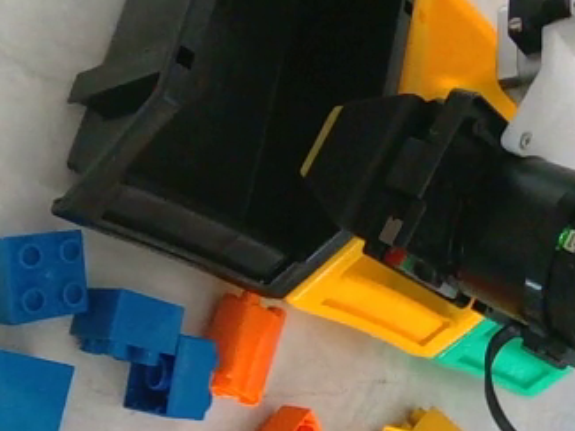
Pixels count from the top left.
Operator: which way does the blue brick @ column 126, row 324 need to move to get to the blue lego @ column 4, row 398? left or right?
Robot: Left
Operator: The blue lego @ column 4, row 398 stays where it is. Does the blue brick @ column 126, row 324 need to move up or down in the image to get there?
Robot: Down
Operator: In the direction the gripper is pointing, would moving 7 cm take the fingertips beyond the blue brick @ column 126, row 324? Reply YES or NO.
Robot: NO
